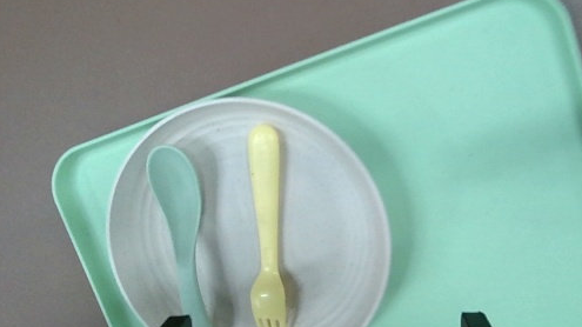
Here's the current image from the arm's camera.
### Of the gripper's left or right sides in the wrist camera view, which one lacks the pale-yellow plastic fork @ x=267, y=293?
Right.

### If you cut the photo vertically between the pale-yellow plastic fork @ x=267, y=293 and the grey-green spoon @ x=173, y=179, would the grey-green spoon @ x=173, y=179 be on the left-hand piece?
Yes.

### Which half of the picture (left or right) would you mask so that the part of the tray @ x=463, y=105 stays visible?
Left.

